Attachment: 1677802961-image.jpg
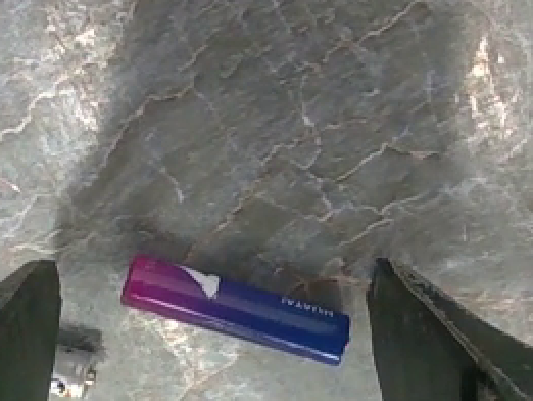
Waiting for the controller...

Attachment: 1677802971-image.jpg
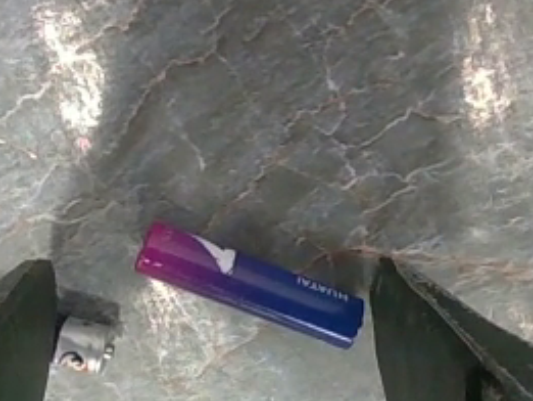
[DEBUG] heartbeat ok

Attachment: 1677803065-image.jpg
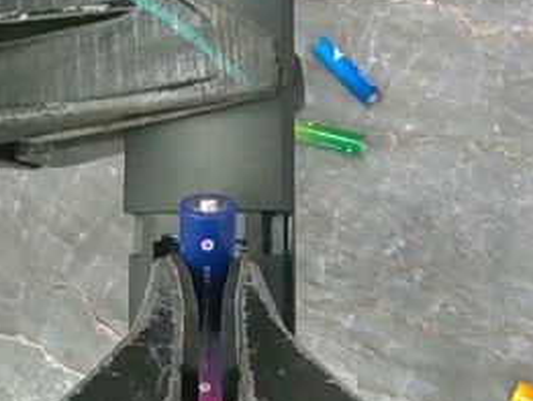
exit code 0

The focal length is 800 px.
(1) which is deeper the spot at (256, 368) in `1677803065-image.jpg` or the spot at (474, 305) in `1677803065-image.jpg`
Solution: spot at (474, 305) in `1677803065-image.jpg`
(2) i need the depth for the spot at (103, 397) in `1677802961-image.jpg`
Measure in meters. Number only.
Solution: 0.167
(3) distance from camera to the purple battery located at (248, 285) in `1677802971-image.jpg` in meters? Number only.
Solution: 0.145
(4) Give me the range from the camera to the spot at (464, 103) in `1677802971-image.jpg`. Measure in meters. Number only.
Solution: 0.141
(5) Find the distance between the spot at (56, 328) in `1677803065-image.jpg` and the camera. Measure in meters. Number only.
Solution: 0.377
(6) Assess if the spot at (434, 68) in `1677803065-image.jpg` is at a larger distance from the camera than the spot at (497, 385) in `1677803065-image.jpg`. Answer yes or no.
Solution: yes
